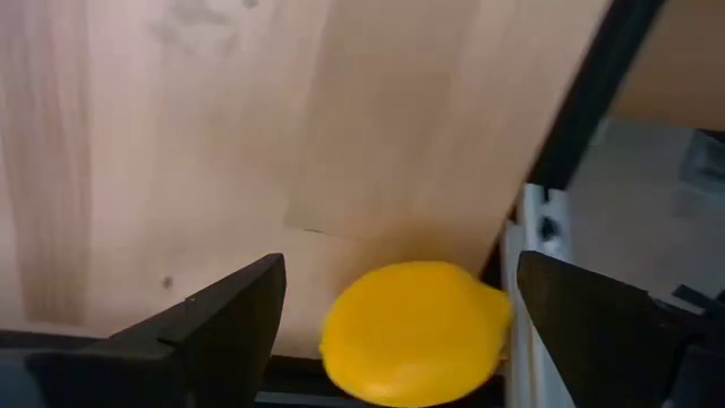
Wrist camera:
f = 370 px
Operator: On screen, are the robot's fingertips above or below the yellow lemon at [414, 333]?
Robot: In the picture, the robot's fingertips are above the yellow lemon at [414, 333].
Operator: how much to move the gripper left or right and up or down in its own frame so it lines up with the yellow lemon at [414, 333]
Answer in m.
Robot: It's 0.007 m right and 0.030 m down in the gripper's frame.
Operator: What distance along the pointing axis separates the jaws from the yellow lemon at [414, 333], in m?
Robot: 0.010 m ahead.
